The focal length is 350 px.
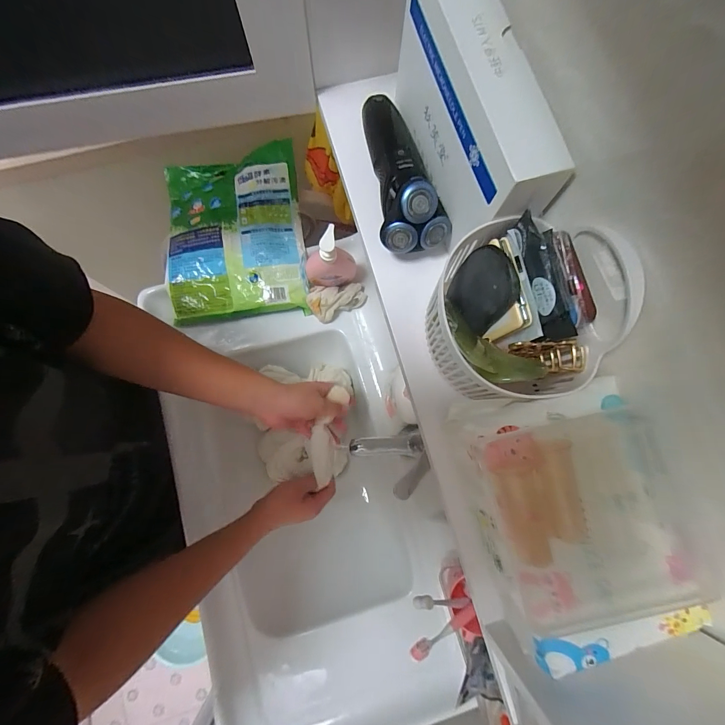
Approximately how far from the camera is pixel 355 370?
70.0 centimetres

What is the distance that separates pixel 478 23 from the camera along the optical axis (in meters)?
0.215

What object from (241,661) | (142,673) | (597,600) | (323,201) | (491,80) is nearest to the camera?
(597,600)

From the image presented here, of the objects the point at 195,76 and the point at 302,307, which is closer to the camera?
the point at 195,76

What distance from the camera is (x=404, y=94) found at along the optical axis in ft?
1.113

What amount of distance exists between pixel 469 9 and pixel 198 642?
1.356 metres

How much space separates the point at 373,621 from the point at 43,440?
0.544 m

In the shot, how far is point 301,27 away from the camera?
283mm

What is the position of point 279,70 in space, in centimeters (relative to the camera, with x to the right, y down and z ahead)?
(-7.5, -26.3, 31.5)

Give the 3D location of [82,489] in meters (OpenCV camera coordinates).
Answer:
(-0.274, 0.124, 0.342)

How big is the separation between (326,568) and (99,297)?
0.568 m

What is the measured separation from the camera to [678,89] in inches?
20.17

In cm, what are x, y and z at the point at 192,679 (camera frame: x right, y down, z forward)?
(-58.2, 108.6, 119.9)

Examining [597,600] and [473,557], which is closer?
[597,600]

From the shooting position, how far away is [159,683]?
3.840 ft

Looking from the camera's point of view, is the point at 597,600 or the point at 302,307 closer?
the point at 597,600

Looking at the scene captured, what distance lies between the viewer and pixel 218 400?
0.467 m

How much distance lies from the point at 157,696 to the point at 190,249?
4.813 feet

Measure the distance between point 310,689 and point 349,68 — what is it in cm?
83.5

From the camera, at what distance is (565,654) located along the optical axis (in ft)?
0.618

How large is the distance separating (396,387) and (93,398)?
15.01 inches

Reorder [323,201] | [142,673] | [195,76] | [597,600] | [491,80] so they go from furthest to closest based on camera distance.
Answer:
[142,673], [323,201], [195,76], [491,80], [597,600]

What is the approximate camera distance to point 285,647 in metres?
0.573
